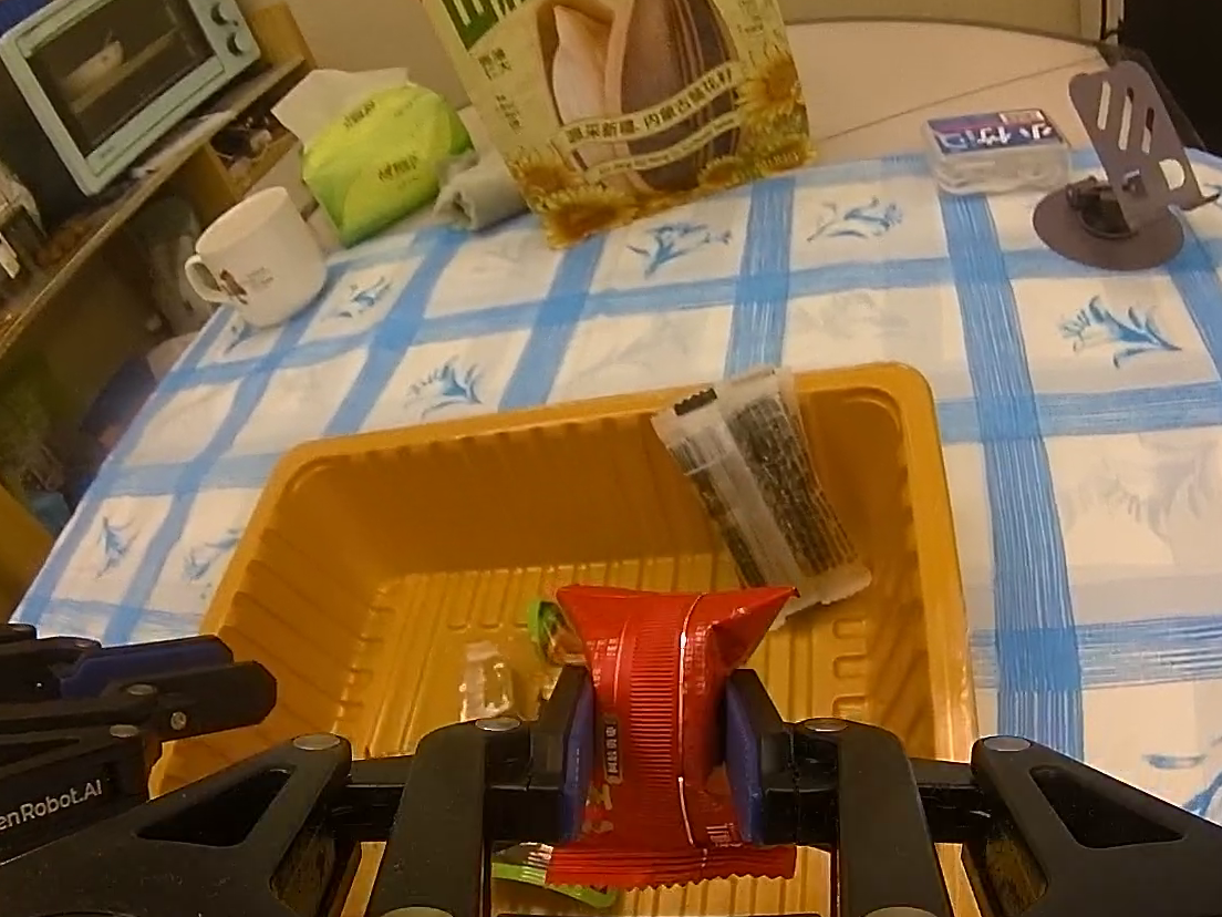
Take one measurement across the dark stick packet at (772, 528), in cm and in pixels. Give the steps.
Real span ≈ 8.5 cm
Endpoints: (715, 384), (804, 607)
Span in pixels = √((804 − 715)² + (607 − 384)²) = 240 px
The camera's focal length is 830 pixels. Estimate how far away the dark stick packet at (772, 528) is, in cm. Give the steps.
Distance = focal length × real span / span in pixels = 830 × 8.5 / 240 = 29.4 cm
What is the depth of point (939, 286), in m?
0.401
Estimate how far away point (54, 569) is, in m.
0.478
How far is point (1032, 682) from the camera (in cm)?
25.7
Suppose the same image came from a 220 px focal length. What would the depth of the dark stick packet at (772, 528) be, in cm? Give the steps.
Distance = focal length × real span / span in pixels = 220 × 8.5 / 240 = 7.8 cm
